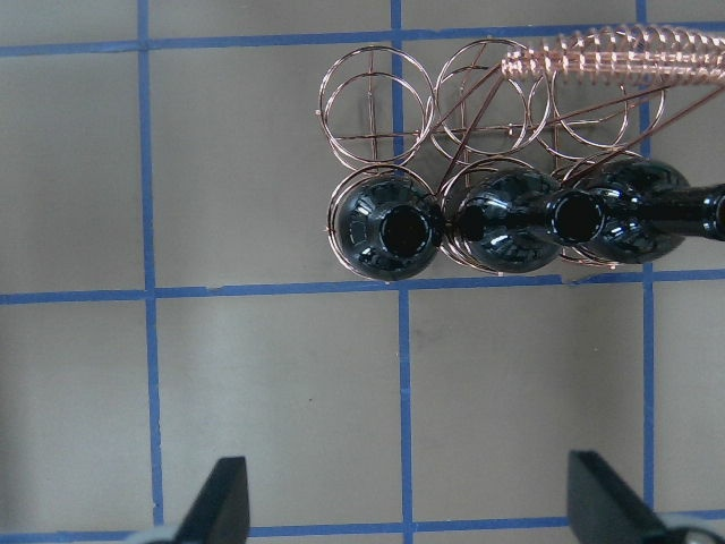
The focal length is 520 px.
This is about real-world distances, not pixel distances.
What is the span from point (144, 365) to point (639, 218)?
44.1 cm

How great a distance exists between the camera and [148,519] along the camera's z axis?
50.9 centimetres

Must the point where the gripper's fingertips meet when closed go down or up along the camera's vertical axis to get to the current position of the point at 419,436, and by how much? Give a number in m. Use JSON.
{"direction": "down", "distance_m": 0.103}

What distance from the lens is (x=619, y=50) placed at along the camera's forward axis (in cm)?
17.9

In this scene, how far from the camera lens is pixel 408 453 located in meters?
0.507

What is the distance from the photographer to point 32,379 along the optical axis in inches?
19.84

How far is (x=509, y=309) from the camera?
1.649ft

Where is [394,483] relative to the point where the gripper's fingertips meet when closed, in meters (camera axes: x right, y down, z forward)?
(0.014, 0.148, 0.348)

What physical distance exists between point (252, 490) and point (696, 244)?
1.608 feet

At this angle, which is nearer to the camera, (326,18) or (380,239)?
(380,239)

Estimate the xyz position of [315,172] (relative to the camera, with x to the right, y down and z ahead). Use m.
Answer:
(-0.051, -0.091, 0.498)

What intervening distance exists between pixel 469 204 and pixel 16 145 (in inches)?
17.10

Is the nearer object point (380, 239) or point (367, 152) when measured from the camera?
point (380, 239)

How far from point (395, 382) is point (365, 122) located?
0.250 m

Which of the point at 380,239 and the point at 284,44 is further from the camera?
the point at 284,44

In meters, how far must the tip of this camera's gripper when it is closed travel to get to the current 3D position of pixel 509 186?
0.228

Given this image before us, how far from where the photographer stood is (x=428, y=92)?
497 millimetres

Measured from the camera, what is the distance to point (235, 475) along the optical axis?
5.18 inches

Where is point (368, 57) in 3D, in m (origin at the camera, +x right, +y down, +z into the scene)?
(-0.001, -0.200, 0.495)

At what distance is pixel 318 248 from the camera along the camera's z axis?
19.70 inches

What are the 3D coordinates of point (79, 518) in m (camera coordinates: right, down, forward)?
(-0.283, 0.244, 0.509)

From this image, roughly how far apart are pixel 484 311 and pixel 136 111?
1.252 feet

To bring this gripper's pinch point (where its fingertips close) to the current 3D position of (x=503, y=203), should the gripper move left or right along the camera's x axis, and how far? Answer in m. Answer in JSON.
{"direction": "right", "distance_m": 0.075}

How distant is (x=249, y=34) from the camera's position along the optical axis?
0.494 metres

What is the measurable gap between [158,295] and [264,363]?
121 millimetres
